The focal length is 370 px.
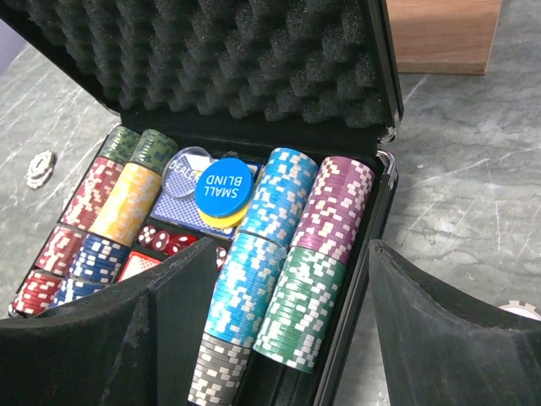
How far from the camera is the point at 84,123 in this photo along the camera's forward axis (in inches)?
19.29

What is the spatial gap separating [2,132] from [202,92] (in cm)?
42.8

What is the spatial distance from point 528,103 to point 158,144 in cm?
30.6

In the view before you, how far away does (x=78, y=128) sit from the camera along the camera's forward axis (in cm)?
49.1

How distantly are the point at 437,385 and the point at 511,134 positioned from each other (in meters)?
0.245

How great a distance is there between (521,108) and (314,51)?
0.164m

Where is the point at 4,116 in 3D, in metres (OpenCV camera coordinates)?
(-0.403, -0.132, 0.593)

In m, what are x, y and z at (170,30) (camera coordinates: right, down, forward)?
(-0.066, -0.114, 0.248)

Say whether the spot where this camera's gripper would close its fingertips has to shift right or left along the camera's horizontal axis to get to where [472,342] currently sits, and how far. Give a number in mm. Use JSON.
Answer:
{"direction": "right", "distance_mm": 22}

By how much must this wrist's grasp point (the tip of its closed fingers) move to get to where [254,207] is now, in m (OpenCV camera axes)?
(-0.019, -0.015, 0.113)

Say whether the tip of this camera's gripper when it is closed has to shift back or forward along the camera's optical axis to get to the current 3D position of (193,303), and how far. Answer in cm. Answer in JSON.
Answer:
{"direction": "back", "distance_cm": 2.8}

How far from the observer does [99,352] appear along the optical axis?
6.9 centimetres

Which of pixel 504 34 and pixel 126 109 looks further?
pixel 126 109

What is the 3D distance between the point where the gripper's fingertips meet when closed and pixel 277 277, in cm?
10.2

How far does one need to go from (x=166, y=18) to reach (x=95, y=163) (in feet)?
0.600

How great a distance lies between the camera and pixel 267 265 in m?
0.244

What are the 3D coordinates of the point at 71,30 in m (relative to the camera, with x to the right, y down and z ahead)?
(-0.153, -0.133, 0.295)

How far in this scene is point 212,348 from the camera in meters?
0.229

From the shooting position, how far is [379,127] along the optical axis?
242 millimetres

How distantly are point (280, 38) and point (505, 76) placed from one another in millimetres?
185

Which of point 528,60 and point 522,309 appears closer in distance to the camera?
point 522,309

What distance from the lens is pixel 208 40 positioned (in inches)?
9.46

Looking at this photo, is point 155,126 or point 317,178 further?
point 155,126

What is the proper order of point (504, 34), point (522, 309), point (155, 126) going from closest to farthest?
point (522, 309), point (504, 34), point (155, 126)

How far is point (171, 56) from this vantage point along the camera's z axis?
277 mm

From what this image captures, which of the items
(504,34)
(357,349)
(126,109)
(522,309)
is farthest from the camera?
(126,109)

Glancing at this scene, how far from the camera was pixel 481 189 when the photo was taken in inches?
9.51
